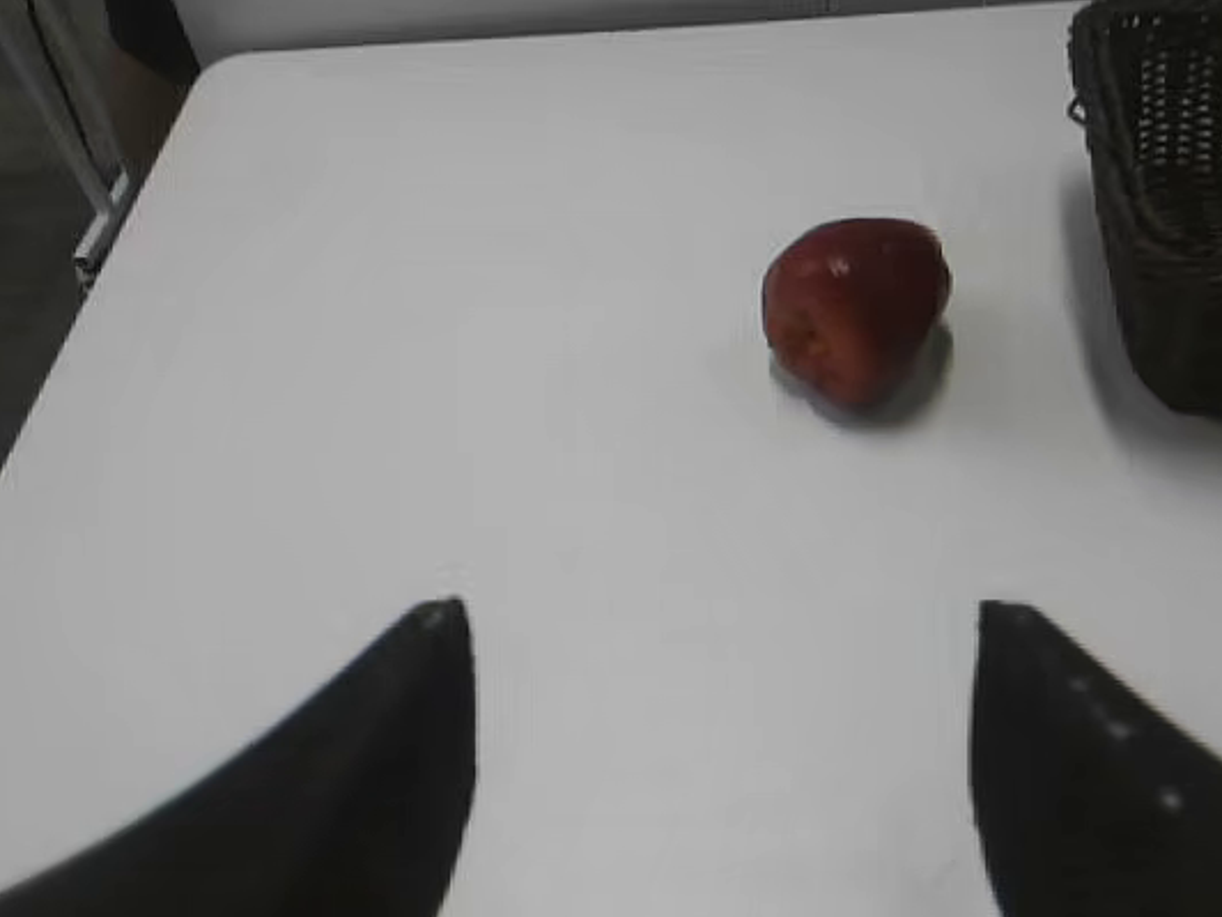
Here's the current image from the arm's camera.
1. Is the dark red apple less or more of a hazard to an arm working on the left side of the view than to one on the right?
less
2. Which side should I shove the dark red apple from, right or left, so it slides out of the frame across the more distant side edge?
right
